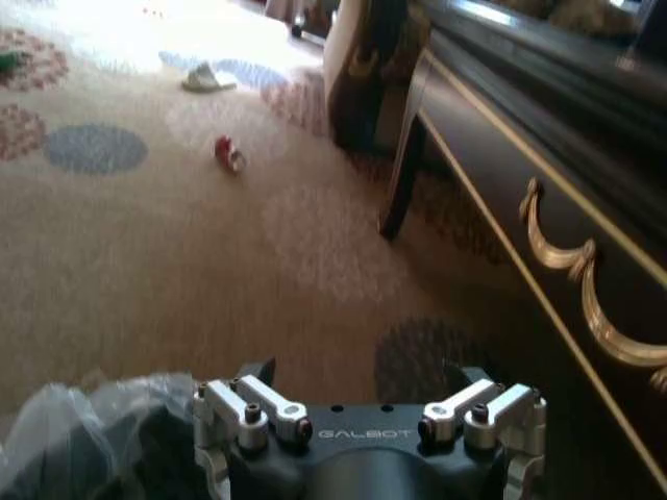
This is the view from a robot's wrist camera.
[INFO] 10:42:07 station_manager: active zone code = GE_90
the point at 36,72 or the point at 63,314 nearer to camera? The point at 63,314 sits closer.
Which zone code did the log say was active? GE_90
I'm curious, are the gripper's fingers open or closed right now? The gripper is open, with its two fingers spread apart.
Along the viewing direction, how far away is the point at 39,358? About 20 inches from the camera.
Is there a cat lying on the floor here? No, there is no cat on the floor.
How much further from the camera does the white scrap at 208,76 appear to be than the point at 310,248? The white scrap at 208,76 is 21 inches farther back.
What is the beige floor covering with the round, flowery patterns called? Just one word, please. Carpet
